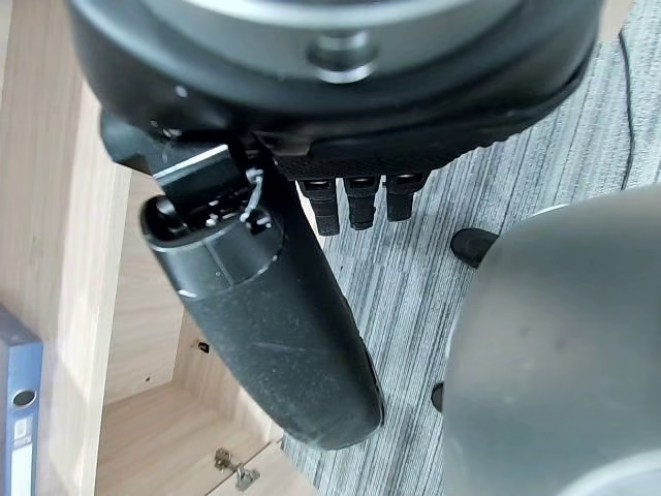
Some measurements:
Of the point at (20, 342) and the point at (155, 407), the one in front from the camera's view is the point at (20, 342).
Seen from the camera, the point at (611, 265) lies at a depth of 10 cm.
The camera sees the point at (48, 337) at a depth of 39 cm.
The actual distance between the point at (504, 463) and the point at (20, 342) is close to 52 cm.
From the viewpoint of this photo, the point at (531, 21) is 4 cm away.
Comparing the point at (213, 270) with the point at (504, 463), the object at greater depth is the point at (504, 463).
The distance from the point at (611, 265) to the point at (213, 270) is 12 cm.
